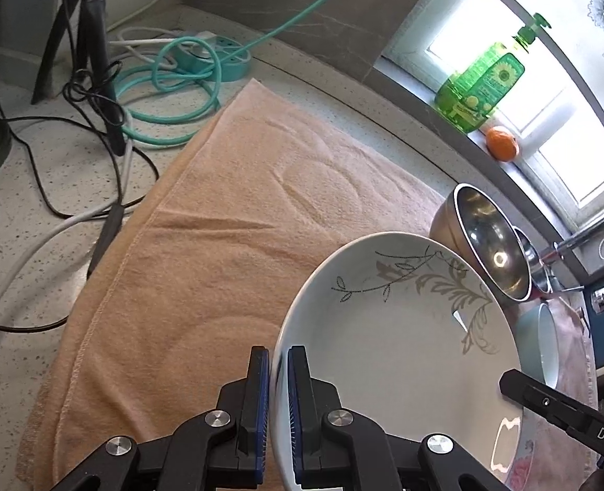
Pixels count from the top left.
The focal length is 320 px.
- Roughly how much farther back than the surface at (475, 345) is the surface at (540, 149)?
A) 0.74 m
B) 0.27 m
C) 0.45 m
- C
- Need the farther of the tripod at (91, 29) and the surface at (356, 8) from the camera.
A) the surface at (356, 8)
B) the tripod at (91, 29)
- A
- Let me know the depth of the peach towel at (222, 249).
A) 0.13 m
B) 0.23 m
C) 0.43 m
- B
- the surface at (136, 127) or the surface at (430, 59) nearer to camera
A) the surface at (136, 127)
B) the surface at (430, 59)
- A
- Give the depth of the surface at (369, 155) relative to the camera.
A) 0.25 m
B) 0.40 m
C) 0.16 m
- B
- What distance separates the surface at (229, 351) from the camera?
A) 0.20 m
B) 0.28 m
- A
